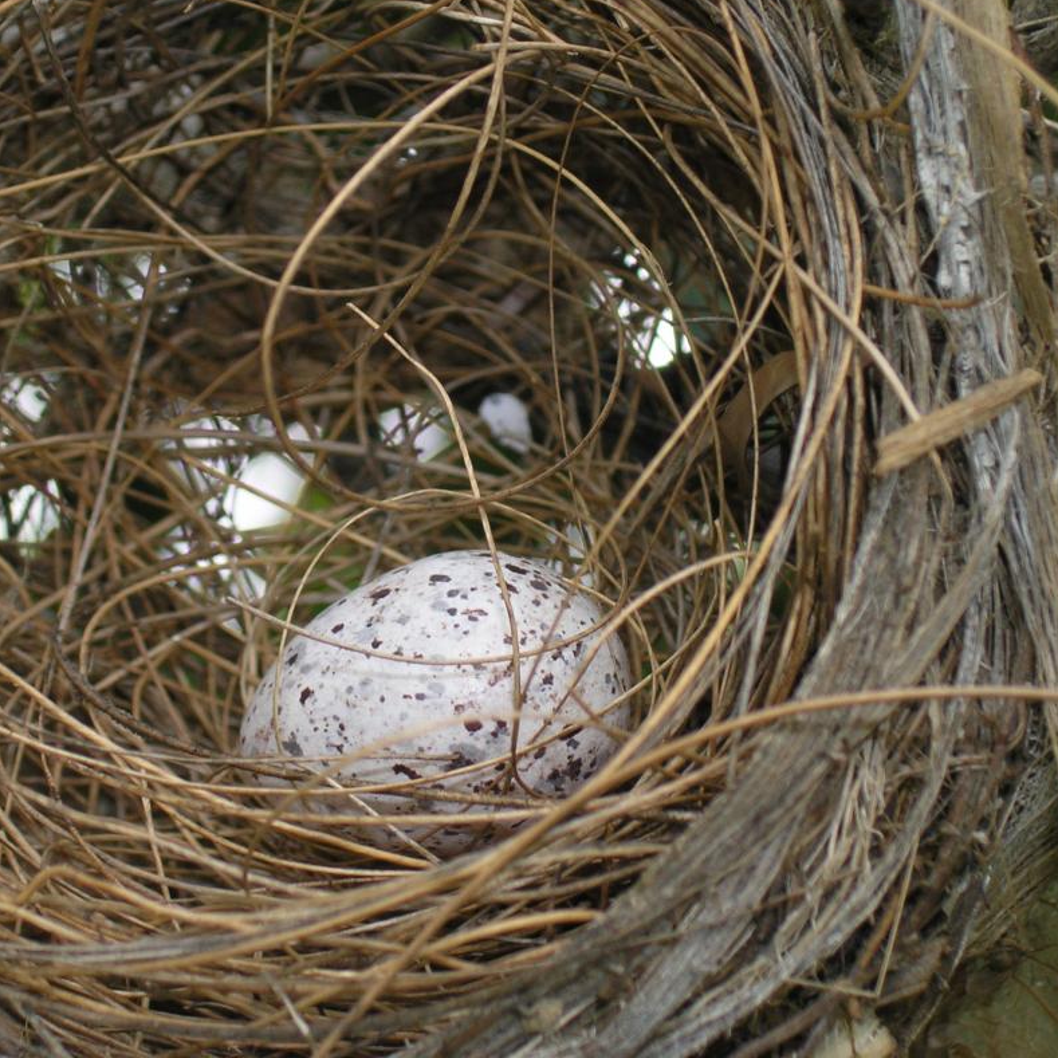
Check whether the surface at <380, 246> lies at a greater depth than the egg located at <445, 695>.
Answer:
yep
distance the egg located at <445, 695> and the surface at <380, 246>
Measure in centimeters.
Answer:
~3.6 cm
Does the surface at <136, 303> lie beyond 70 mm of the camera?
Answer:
yep
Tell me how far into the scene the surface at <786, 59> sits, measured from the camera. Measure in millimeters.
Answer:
Looks like 102 mm.
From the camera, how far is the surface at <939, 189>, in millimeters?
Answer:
Roughly 96 mm from the viewpoint.
